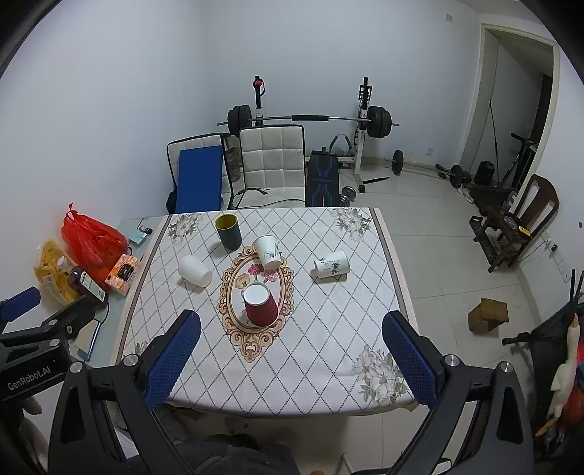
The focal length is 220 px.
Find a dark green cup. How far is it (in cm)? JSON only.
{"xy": [228, 231], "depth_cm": 68.3}
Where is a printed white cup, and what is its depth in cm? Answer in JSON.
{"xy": [268, 251], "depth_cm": 67.2}
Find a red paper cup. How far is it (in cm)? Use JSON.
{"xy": [260, 303], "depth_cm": 50.2}
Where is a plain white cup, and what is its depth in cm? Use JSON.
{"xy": [194, 270], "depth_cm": 63.1}
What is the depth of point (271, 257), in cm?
66.2
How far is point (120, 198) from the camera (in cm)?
89.3
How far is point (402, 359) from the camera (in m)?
0.088
